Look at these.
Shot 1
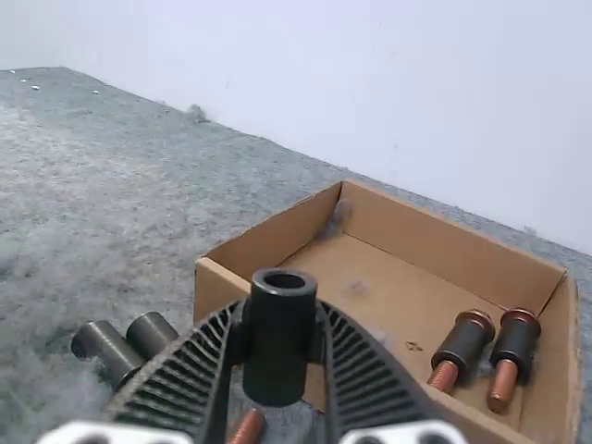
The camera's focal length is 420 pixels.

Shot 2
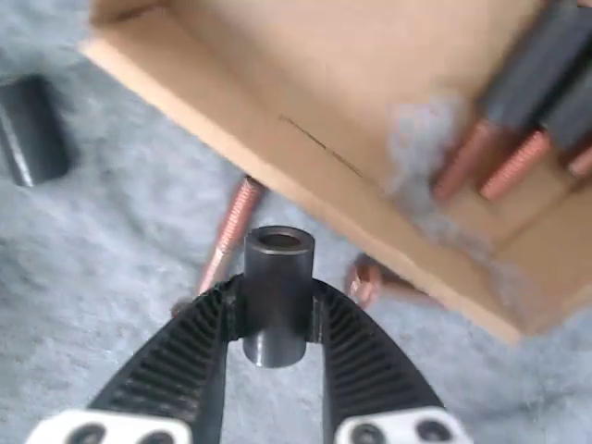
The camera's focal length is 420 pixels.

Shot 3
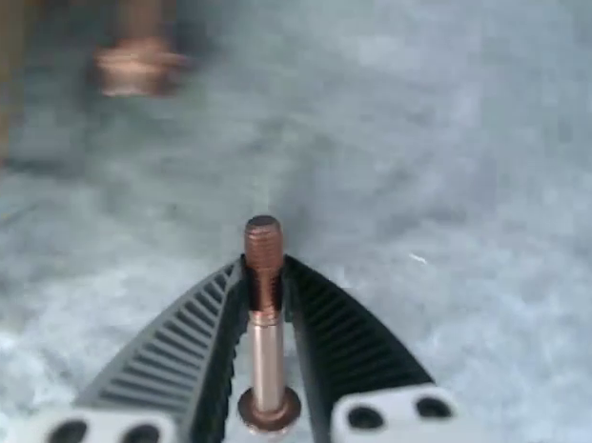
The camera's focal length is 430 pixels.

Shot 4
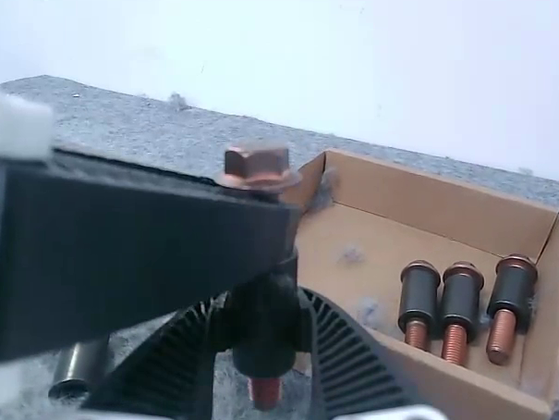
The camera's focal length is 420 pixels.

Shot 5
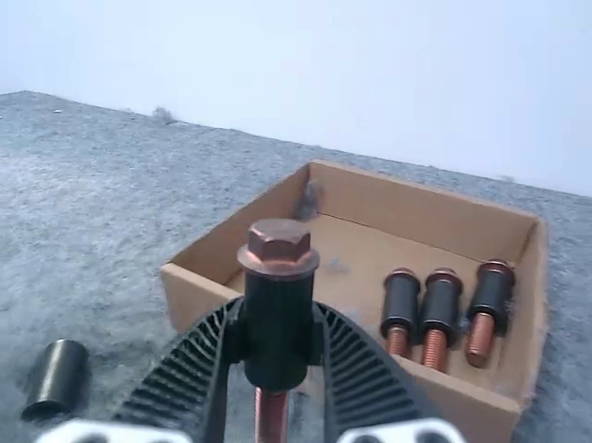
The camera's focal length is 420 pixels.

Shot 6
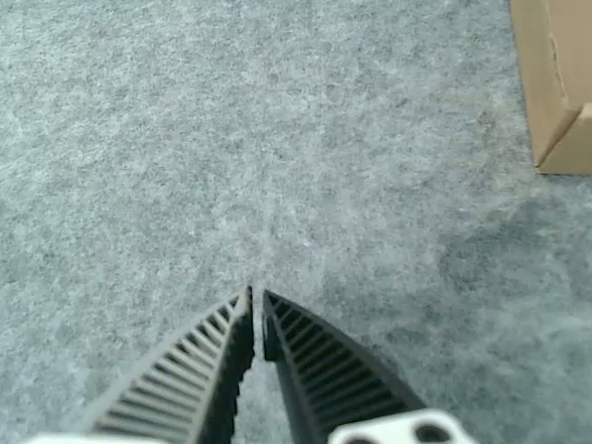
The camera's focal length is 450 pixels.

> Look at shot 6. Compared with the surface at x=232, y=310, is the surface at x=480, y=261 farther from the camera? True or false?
True
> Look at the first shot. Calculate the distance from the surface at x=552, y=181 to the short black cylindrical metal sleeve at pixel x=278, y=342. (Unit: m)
0.34 m or so.
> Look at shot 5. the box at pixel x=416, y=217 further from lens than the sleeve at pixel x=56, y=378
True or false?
True
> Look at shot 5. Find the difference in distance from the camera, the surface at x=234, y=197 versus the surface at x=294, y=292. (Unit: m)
0.23 m, approximately.
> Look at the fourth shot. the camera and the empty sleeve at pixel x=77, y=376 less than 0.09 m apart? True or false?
False
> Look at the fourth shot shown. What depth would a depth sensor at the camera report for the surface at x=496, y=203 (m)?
I'd say 0.25 m.
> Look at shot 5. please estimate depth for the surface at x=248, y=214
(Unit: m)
Estimated at 0.25 m.
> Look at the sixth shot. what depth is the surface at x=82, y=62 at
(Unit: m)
About 0.21 m.
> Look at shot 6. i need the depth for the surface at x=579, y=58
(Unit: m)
Approximately 0.19 m.
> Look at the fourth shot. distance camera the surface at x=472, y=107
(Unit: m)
Somewhere near 0.36 m.
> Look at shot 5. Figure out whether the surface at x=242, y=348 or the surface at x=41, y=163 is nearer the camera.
The surface at x=242, y=348 is in front.
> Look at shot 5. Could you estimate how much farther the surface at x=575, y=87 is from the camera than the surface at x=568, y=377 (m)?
Approximately 0.13 m.
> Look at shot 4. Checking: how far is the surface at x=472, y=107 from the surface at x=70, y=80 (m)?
About 0.52 m.
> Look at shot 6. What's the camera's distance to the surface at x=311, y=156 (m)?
Maybe 0.17 m.
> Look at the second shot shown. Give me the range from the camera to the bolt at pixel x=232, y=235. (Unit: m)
Its depth is about 0.16 m.
